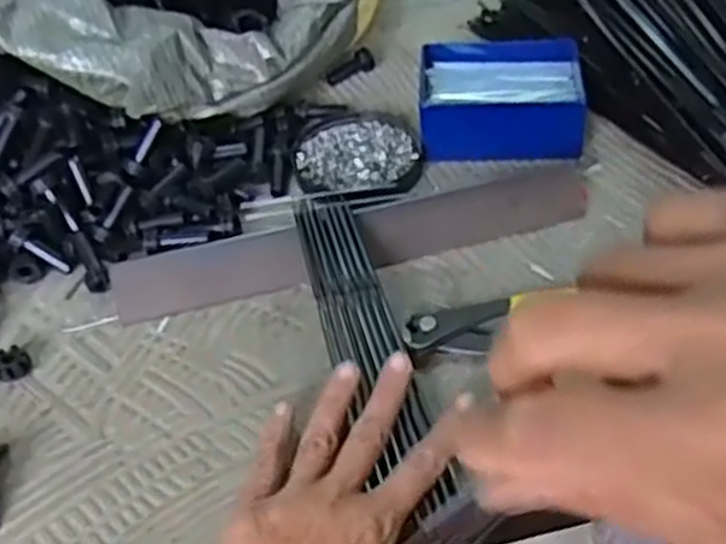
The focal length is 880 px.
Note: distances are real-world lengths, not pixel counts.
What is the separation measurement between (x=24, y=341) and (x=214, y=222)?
12.7 cm

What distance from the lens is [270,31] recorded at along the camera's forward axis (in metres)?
0.600

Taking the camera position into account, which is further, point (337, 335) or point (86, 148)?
point (86, 148)

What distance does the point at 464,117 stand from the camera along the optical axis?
582mm

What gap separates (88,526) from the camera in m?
0.428

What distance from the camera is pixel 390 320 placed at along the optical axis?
1.579 feet

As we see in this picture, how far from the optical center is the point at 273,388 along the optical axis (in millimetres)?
477

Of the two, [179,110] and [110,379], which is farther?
[179,110]

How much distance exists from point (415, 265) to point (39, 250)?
22.6cm

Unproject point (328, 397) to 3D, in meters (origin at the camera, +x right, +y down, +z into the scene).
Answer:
(-0.017, 0.063, 0.441)

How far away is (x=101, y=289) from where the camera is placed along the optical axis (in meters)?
0.537

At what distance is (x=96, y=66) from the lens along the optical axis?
0.557 meters

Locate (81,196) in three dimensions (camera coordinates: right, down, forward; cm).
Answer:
(-17.2, -4.6, 56.2)

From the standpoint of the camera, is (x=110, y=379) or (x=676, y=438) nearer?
(x=676, y=438)

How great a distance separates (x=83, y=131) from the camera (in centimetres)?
57.6

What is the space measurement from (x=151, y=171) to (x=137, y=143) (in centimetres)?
2.3

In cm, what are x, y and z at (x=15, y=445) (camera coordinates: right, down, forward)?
(-17.6, 8.9, 46.9)

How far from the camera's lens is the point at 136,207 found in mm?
565

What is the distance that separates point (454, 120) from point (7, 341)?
30.3 centimetres

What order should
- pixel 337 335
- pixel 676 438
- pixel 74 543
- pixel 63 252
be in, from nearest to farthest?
pixel 676 438
pixel 74 543
pixel 337 335
pixel 63 252

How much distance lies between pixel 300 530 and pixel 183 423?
110mm

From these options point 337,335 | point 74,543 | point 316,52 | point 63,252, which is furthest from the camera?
point 316,52

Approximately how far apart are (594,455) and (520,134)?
44.2 centimetres
